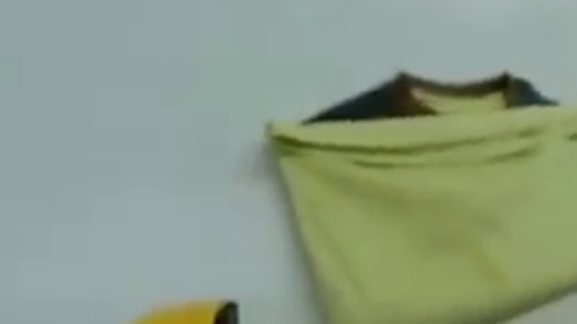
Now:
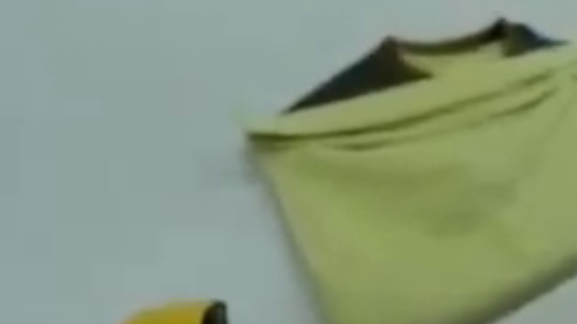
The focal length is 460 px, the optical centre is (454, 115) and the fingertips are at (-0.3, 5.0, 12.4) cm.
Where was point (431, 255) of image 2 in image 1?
[421, 269]
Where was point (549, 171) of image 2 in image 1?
[533, 213]
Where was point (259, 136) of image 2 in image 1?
[280, 138]
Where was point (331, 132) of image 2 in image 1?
[344, 147]
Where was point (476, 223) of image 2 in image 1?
[464, 247]
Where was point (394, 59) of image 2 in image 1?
[406, 92]
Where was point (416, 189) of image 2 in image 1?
[413, 209]
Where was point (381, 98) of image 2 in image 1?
[391, 125]
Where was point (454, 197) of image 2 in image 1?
[447, 222]
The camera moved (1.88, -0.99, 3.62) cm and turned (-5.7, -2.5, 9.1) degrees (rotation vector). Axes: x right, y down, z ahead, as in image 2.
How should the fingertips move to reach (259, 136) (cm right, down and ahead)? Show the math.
In image 1: (280, 138)
Lens distortion: too large to triangulate
Depth by eye ≈ 27.3 cm
Right of the camera ≈ -12.4 cm
Down from the camera ≈ 1.3 cm
Offset = (right, down, depth) - fingertips = (-12.4, 1.3, 27.3) - (-0.3, 5.0, 12.4) = (-12.1, -3.7, 14.9) cm
Would closing now pinch that exact spot? no
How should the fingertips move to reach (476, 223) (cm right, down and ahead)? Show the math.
In image 1: (464, 247)
Lens distortion: too large to triangulate
Depth by eye ≈ 28.2 cm
Right of the camera ≈ 1.4 cm
Down from the camera ≈ 6.8 cm
Offset = (right, down, depth) - fingertips = (1.4, 6.8, 28.2) - (-0.3, 5.0, 12.4) = (1.7, 1.8, 15.8) cm
Would closing now pinch that exact spot? no
